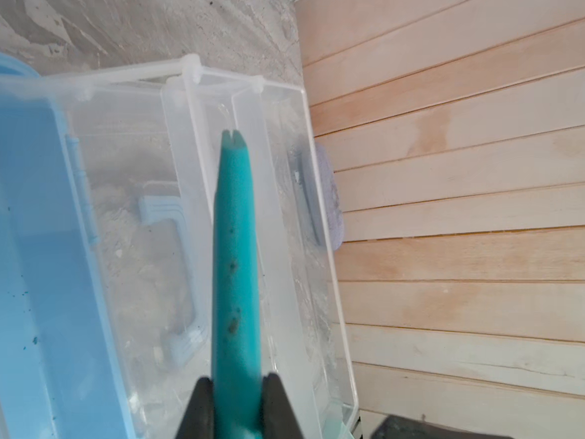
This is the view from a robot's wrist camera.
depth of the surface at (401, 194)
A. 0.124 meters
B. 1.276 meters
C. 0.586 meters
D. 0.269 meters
C.
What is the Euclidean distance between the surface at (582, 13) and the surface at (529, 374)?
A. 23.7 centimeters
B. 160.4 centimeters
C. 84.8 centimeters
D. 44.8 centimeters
D.
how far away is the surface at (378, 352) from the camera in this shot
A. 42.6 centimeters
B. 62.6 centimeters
B.
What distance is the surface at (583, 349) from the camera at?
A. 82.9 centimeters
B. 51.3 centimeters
B.
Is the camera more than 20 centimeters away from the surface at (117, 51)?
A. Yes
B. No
A.
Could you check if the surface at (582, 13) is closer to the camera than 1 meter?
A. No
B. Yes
B.
